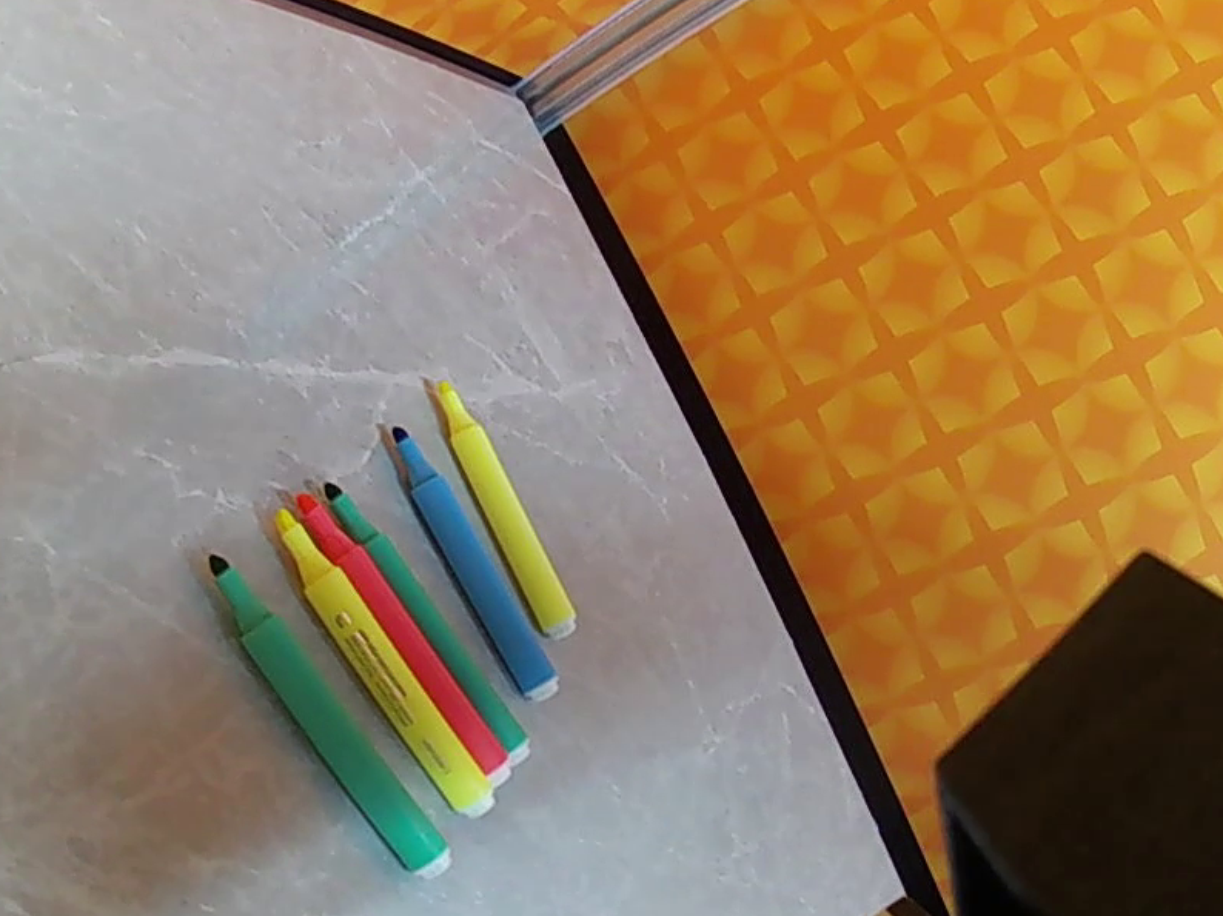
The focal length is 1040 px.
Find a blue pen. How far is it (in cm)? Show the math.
Location: (501, 619)
Edge pixels: (394, 427), (546, 696)
Span in pixels = √((546 − 394)² + (696 − 427)²) = 309 px
True span ≈ 12.3 cm
Distance from the camera = focal length × true span / span in pixels = 1040 × 12.3 / 309 = 41.4 cm
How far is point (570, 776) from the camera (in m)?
0.418
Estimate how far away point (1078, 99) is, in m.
0.602
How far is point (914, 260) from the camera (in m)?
0.675
